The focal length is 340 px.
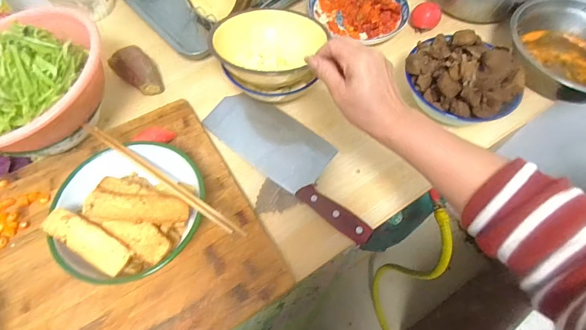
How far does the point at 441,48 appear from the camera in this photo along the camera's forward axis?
1.726 feet

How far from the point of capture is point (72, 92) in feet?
1.423

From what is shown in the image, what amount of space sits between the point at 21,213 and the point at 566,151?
3.601 ft

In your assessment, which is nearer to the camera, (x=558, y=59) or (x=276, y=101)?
(x=276, y=101)

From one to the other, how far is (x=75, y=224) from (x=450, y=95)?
0.530 metres

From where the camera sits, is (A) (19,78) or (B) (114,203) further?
(A) (19,78)

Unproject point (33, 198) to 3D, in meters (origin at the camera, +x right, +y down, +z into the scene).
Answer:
(-0.372, 0.049, 0.486)

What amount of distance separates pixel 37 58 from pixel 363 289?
3.702ft

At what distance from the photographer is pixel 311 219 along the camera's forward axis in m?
0.499

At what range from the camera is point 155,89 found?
60.1cm

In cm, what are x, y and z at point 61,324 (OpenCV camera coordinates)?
(-28.4, 19.5, 41.6)

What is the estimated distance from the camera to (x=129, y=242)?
39.0cm

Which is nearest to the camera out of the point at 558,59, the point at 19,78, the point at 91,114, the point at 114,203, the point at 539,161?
the point at 114,203

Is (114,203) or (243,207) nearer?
(114,203)

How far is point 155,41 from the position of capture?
2.210 feet

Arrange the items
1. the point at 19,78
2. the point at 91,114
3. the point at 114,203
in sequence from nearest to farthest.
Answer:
1. the point at 114,203
2. the point at 19,78
3. the point at 91,114

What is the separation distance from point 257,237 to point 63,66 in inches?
13.49

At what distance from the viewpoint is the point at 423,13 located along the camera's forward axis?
0.663m

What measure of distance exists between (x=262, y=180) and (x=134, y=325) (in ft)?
0.829

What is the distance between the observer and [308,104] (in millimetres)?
590

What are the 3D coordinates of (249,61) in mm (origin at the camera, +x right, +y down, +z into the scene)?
(-71, -167, 547)

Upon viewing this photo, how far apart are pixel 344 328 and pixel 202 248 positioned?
0.883 meters

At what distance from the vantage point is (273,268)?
1.483 feet
